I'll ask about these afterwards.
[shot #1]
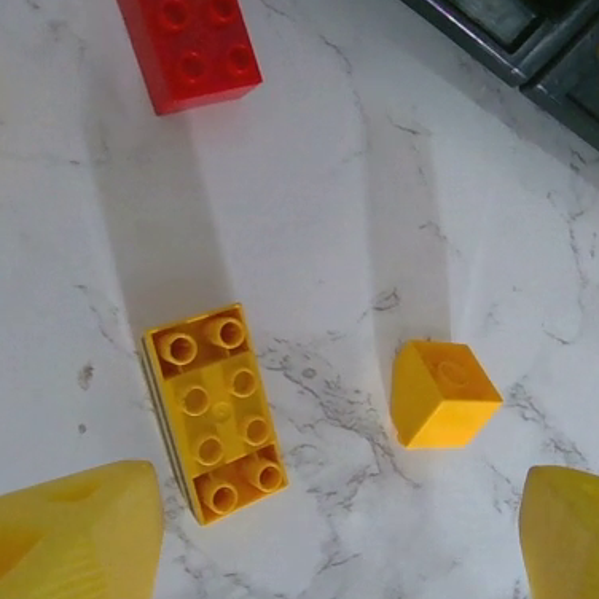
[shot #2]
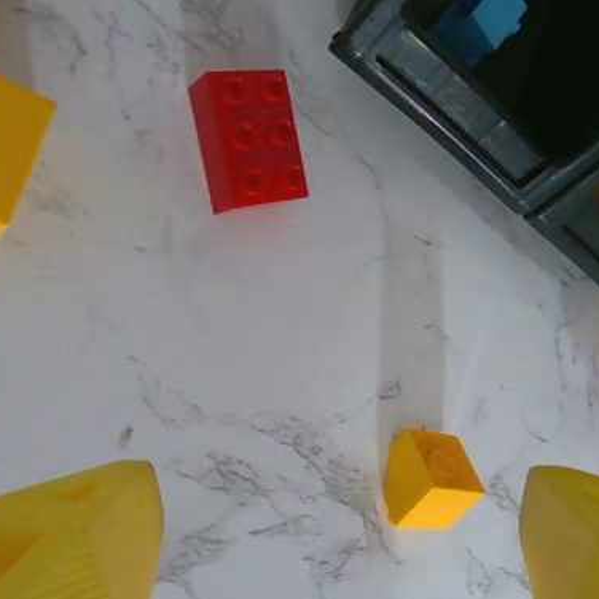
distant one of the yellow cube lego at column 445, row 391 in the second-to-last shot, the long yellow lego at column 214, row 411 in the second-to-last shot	yellow cube lego
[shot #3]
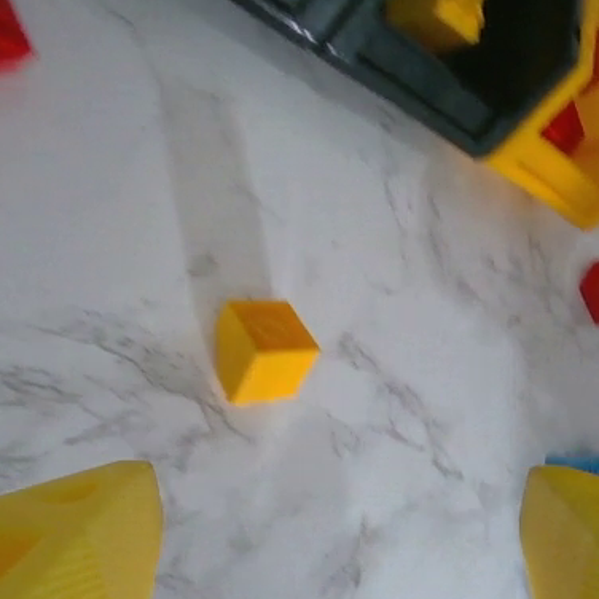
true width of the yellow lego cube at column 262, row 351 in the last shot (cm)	4.2
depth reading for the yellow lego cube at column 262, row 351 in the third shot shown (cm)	23.9
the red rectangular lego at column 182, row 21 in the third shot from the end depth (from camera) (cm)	18.5
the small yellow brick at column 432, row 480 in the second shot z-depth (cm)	25.5
